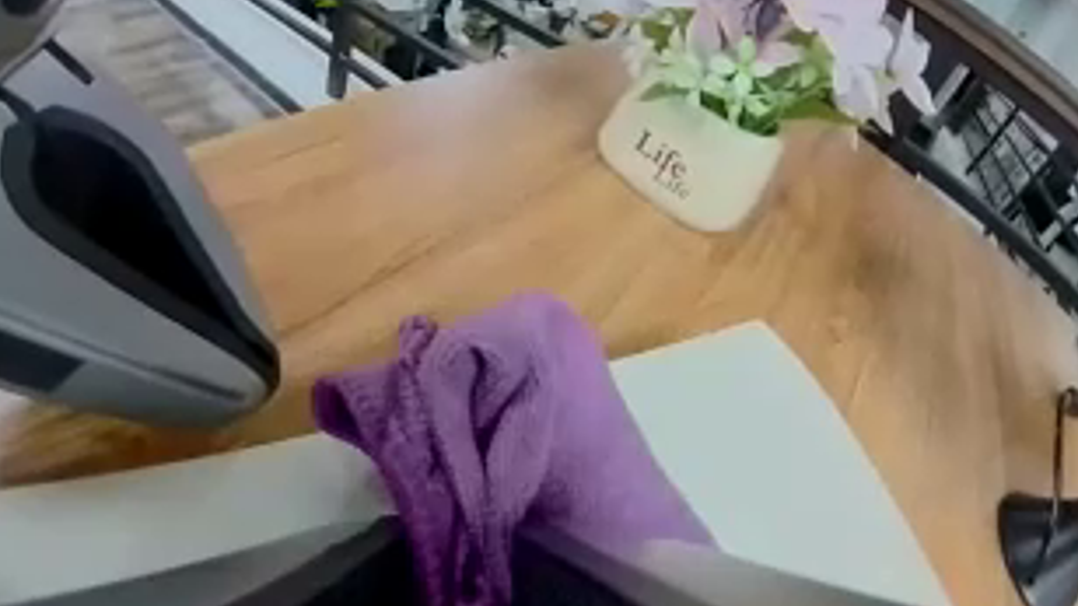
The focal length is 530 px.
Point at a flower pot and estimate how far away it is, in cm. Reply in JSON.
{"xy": [677, 152], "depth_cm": 33.7}
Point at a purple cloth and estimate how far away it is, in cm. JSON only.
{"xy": [498, 429], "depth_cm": 11.1}
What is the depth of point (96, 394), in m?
0.11
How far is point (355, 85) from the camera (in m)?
1.62
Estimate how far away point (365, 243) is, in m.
0.27
